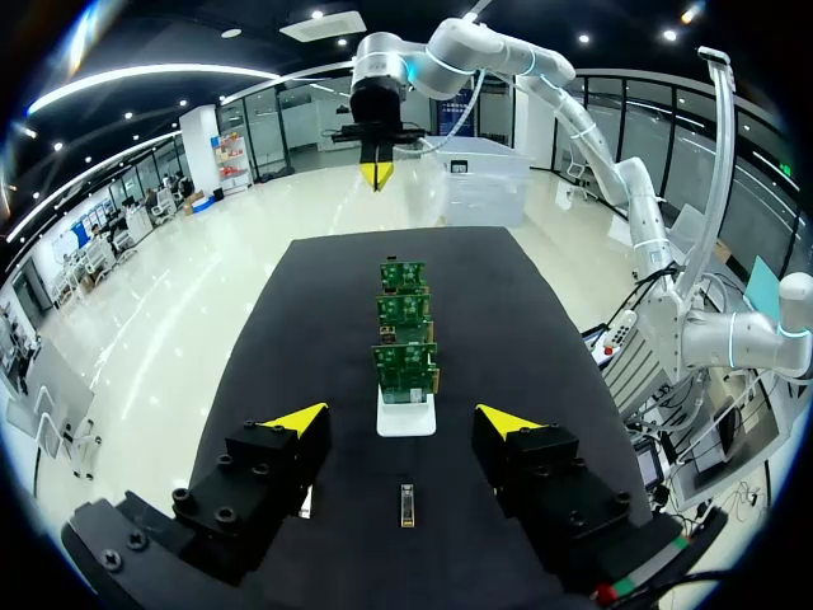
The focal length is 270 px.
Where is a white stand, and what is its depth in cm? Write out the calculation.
Pixel: (408, 418)
Endpoints: (377, 411), (433, 411)
Apparent span = 433 - 377 = 56 px
Physical span ≈ 7.9 cm
Depth = focal length × physical span / apparent span = 270 × 7.9 / 56 = 38.1 cm
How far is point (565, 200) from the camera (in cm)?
364.3
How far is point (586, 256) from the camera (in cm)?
226.8
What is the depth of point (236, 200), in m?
4.31
